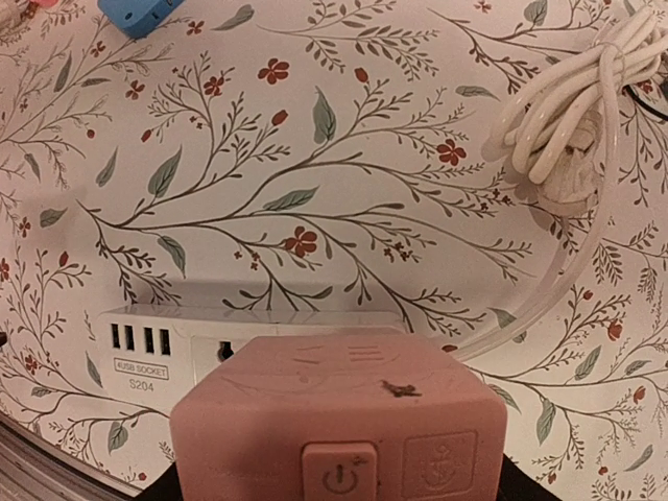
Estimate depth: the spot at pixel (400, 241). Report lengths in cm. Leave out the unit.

17.2

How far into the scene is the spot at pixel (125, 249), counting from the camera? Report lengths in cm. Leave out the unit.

18.5

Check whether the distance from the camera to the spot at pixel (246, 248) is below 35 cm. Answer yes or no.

Yes.

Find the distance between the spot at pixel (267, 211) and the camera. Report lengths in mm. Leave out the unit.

178

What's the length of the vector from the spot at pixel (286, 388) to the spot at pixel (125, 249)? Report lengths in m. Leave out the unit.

0.168

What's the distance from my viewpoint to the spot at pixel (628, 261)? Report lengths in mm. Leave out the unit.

161

